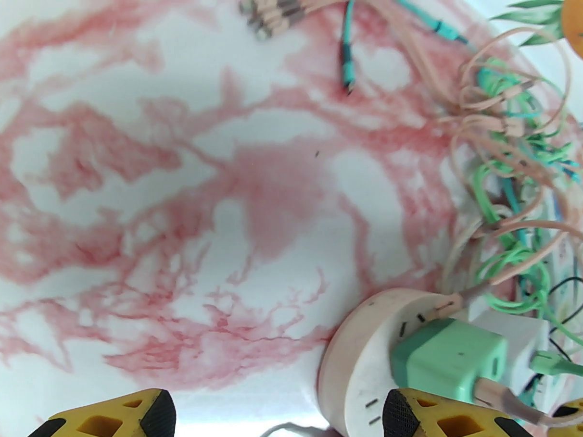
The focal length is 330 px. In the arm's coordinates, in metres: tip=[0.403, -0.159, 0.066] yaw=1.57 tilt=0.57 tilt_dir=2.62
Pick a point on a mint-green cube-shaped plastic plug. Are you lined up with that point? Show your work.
Mint-green cube-shaped plastic plug: at (443, 357)
Going straight down, the gripper lands at: (221, 345)
Error right in the picture ≈ 0.081 m
Error up in the picture ≈ -0.001 m
Picture right, in the arm's axes = (cos(yaw), sin(yaw)) = (cos(1.57), sin(1.57)) = (0.001, 1.000)
Picture up, in the arm's axes = (-sin(yaw), cos(yaw)) = (-1.000, 0.001)
Move = error right × picture right + error up × picture up = 0.081 × (0.001, 1.000) + (-0.001) × (-1.000, 0.001) = (0.001, 0.081) m
New position = tip + move = (0.403, -0.159) + (0.001, 0.081) = (0.404, -0.078) m
Length of the move = √(0.001² + 0.081²) = 0.081 m
Lined up (within 0.02 m)? 0.081 ≥ 0.02, so no
